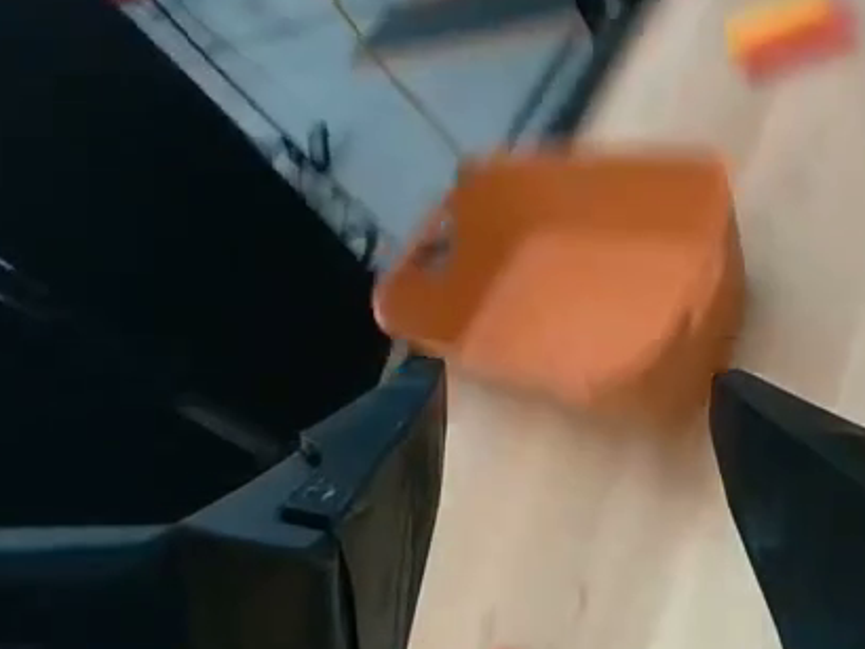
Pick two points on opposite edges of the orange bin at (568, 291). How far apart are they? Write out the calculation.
Physical span ≈ 21.6 cm
Edges: (376, 289), (743, 289)
Apparent span = 743 - 376 = 367 px
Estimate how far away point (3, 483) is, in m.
1.115
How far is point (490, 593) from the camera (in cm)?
35.3
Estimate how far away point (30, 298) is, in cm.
109.9
